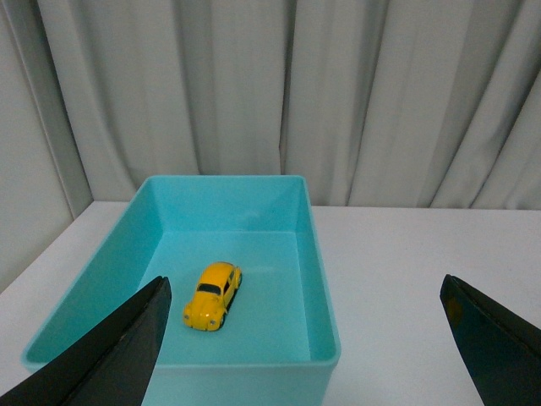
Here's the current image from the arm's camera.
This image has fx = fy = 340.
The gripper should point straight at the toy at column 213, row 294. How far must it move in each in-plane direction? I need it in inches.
Left 3 inches; down 8 inches
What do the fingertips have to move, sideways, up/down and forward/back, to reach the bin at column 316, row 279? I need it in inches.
Right 1 inch; down 6 inches; forward 7 inches
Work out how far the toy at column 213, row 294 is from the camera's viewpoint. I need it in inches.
Approx. 15 inches
